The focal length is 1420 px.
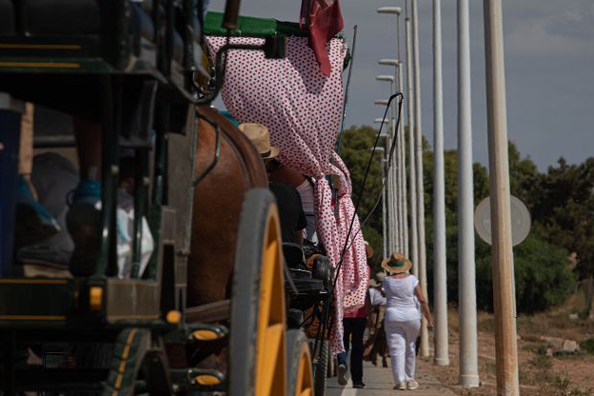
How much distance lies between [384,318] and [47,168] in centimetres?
1819

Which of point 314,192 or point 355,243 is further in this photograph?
point 355,243

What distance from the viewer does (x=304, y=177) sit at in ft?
34.6

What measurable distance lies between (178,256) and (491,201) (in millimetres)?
13315

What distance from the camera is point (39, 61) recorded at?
13.2 feet

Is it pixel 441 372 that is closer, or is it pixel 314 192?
pixel 314 192

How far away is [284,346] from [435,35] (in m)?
33.3

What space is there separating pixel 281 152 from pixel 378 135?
3.45 metres

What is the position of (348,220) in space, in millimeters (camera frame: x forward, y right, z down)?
(12766, 467, 201)

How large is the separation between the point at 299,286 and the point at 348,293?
444cm

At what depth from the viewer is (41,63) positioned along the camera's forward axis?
4.01 meters

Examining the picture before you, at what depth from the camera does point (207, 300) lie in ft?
22.3

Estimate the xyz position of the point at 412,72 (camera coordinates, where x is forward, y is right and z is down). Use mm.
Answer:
(46093, 3752, -4058)

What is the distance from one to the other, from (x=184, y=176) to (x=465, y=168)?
68.3ft

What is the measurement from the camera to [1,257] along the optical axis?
4075mm

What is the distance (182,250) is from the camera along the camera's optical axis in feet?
16.2

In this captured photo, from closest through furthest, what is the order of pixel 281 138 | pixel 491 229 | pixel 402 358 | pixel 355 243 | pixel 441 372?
pixel 281 138 < pixel 355 243 < pixel 491 229 < pixel 402 358 < pixel 441 372

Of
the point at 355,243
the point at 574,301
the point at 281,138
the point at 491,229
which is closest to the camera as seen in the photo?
the point at 281,138

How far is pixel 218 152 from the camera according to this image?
6491 millimetres

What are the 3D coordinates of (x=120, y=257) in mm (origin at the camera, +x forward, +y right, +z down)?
(4198, -521, 176)

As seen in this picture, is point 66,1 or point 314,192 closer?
point 66,1

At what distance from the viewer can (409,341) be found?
23.1 meters

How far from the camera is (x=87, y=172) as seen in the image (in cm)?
443
